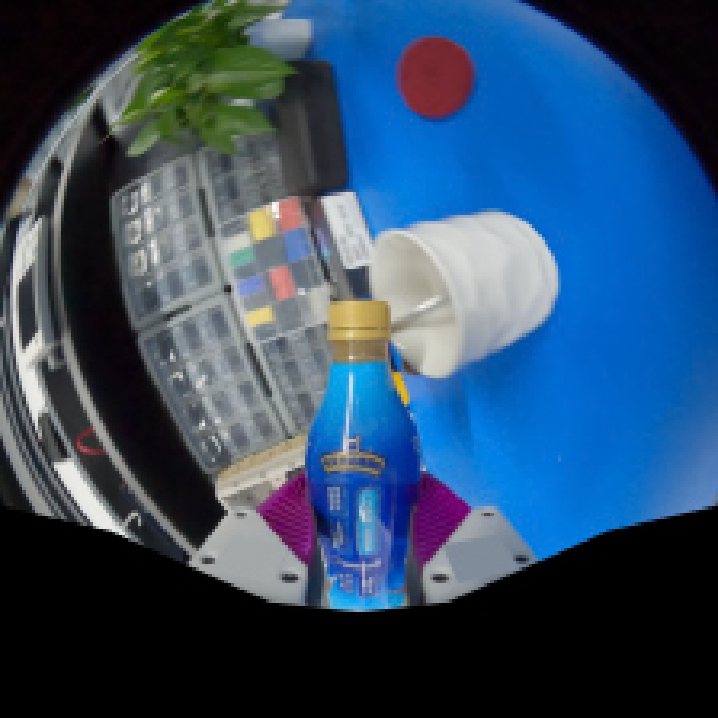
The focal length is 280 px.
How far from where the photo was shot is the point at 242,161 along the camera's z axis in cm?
35.9

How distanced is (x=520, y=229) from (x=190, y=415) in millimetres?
501

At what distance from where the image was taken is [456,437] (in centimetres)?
33.8

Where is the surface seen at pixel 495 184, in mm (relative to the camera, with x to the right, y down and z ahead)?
(92, -119, 148)

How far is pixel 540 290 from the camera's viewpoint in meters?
0.13

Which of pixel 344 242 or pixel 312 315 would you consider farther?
pixel 312 315

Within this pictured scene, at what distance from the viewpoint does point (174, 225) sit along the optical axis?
34.1 cm

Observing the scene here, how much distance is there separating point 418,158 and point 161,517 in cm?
54.6

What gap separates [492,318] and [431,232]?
0.05 metres

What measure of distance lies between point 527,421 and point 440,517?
0.17 meters

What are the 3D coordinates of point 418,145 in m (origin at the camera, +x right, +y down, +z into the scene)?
(0.050, -0.185, 0.188)

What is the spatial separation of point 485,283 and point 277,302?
0.33 metres

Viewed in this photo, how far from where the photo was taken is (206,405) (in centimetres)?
41.5

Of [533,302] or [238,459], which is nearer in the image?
[533,302]

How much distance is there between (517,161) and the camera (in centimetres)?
12.1

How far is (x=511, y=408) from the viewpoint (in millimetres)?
226

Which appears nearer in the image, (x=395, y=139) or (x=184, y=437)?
(x=395, y=139)

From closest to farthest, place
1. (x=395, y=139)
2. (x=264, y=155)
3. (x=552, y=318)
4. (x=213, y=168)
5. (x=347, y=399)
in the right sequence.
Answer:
(x=347, y=399), (x=552, y=318), (x=395, y=139), (x=213, y=168), (x=264, y=155)

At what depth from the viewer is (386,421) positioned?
0.336 ft

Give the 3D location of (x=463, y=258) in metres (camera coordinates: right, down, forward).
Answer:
(0.045, -0.044, 0.112)

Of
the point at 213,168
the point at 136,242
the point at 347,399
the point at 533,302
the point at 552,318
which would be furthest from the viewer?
the point at 213,168

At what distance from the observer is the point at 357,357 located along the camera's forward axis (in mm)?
106

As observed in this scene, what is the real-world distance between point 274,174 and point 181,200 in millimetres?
167
